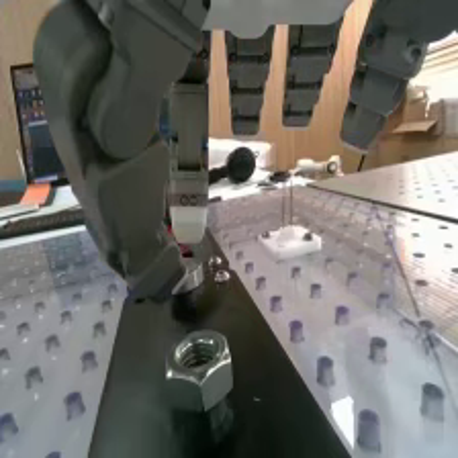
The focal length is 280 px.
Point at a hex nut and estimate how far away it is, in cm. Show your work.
Pixel: (199, 369)
Endpoints: (166, 372), (232, 372)
Apparent size = 232 - 166 = 66 px
Real size ≈ 1.8 cm
Depth = focal length × real size / apparent size = 280 × 1.8 / 66 = 7.6 cm
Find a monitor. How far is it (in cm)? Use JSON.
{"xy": [41, 162], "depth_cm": 95.7}
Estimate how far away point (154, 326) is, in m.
0.135
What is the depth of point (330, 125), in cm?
294.2
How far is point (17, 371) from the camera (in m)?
0.134
